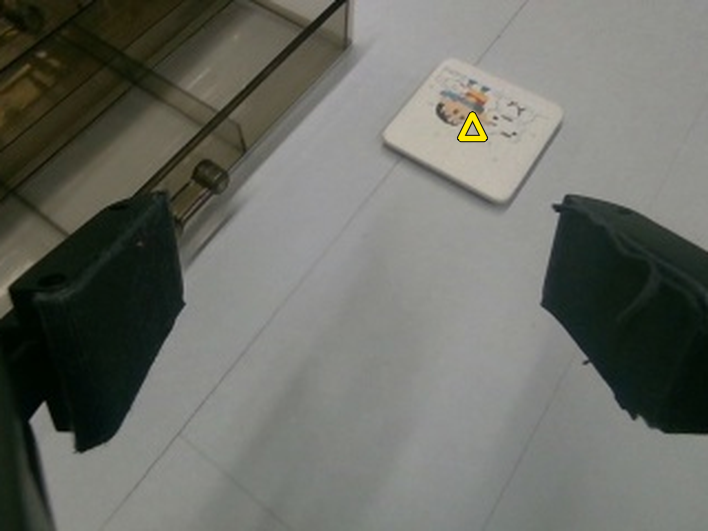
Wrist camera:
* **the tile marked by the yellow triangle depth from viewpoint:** 195 millimetres
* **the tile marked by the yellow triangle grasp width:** 58 millimetres
